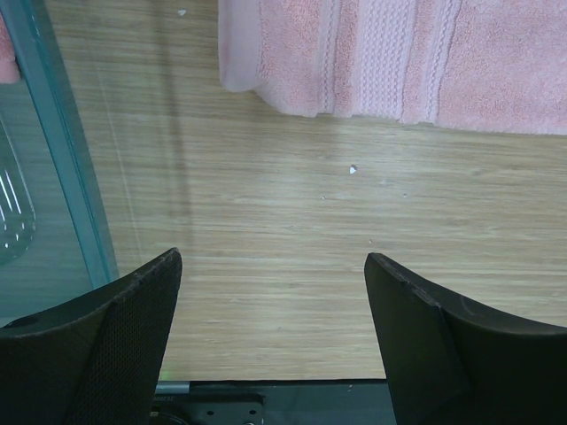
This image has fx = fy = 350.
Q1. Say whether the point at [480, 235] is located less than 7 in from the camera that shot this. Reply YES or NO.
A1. NO.

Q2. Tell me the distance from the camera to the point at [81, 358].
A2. Roughly 2.8 in.

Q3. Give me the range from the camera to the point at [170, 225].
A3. Roughly 9.6 in.

